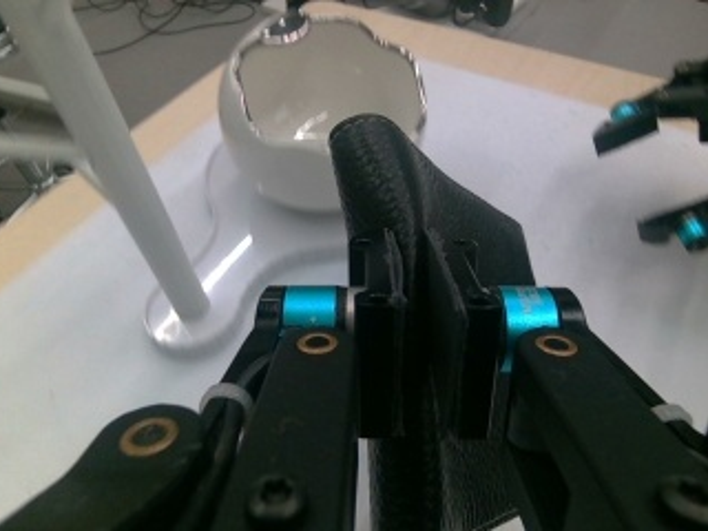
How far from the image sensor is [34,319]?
0.302 metres

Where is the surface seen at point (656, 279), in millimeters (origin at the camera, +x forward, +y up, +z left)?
(312, -10, -201)

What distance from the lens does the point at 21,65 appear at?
1671 millimetres

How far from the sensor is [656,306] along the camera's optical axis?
11.80 inches

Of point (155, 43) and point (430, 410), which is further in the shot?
point (155, 43)

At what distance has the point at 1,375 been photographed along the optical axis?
28.0cm

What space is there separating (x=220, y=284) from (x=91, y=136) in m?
0.131

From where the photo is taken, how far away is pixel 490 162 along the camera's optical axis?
387 mm

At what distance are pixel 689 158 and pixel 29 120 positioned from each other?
170.4 cm

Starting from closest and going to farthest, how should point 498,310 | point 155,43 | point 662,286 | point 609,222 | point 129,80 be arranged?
point 498,310
point 662,286
point 609,222
point 129,80
point 155,43

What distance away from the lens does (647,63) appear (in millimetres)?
1626

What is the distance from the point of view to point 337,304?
90 mm

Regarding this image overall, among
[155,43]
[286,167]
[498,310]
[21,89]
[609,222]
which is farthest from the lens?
[155,43]

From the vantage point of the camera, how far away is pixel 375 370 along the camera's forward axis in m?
0.087

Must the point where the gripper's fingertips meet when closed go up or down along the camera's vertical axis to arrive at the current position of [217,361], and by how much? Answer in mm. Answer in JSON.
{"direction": "down", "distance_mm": 49}

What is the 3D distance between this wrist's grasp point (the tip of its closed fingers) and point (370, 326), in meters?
0.030

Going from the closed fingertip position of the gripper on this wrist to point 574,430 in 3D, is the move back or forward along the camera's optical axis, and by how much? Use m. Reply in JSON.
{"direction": "back", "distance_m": 0.059}

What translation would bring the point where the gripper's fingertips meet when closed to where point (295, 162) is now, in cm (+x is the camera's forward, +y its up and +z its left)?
(15.8, 6.5, 4.5)

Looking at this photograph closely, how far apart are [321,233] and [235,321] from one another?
8.2 centimetres

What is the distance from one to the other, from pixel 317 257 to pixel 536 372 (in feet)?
0.856

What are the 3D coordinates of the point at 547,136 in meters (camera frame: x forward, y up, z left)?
(0.407, 0.111, -0.166)

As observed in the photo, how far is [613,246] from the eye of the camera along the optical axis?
33.1cm

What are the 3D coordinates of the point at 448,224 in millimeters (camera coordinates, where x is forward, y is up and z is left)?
(135, 12, -26)

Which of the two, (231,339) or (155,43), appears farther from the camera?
(155,43)

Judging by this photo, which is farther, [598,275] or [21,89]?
[21,89]

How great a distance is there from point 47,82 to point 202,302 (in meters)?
0.142

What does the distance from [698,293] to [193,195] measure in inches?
14.01
